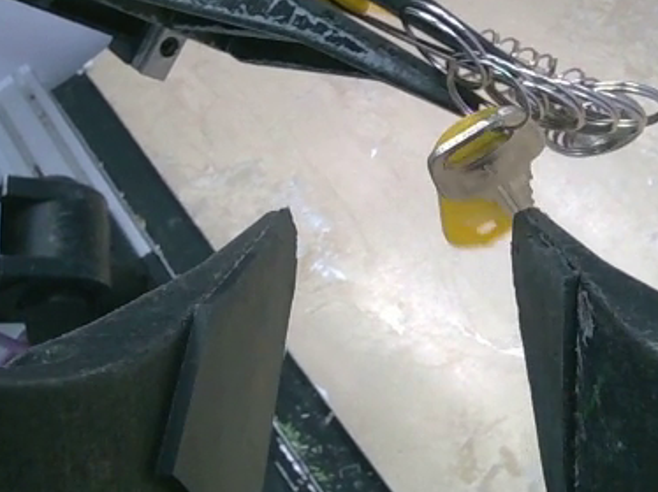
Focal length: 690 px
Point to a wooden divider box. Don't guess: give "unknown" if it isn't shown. unknown
